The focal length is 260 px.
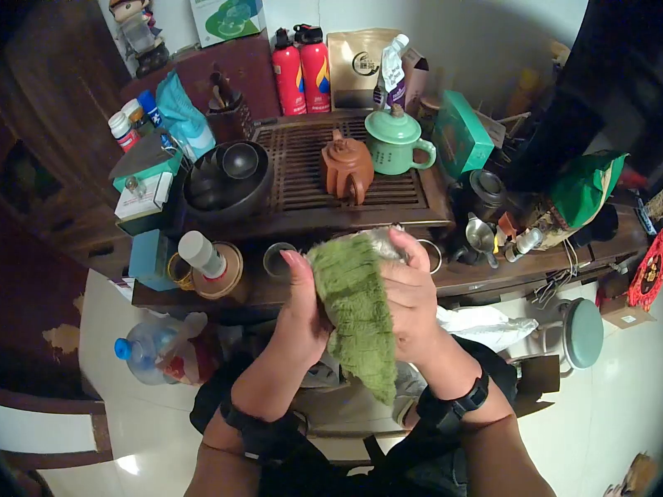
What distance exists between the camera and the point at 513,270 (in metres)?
0.45

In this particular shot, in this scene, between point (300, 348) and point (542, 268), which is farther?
point (542, 268)

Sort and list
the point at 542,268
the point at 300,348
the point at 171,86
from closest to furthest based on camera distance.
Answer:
the point at 300,348 → the point at 171,86 → the point at 542,268

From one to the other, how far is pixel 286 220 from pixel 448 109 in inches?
16.89

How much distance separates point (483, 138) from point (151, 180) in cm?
63.4

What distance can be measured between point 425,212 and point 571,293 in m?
0.88

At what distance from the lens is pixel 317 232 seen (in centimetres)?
45.0

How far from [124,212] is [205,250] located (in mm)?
270

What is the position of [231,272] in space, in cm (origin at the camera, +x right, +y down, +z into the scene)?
(-16.0, 3.8, 38.5)

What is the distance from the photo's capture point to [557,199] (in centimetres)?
31.5

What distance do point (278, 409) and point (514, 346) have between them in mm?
910

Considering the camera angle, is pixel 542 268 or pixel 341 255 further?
pixel 542 268

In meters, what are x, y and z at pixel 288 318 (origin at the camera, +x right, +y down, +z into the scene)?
(-0.037, 0.059, 0.210)

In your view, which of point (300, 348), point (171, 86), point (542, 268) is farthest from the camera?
point (542, 268)

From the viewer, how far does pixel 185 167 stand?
17.01 inches

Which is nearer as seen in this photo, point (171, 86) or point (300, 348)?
point (300, 348)

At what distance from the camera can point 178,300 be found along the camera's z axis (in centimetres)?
47.4

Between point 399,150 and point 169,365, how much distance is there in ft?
2.20

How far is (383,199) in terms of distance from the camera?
0.44 meters

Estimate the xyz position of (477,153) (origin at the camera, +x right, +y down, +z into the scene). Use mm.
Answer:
(260, -171, 380)

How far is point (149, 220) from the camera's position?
17.07 inches

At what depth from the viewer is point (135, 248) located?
394mm

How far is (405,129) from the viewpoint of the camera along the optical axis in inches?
14.76
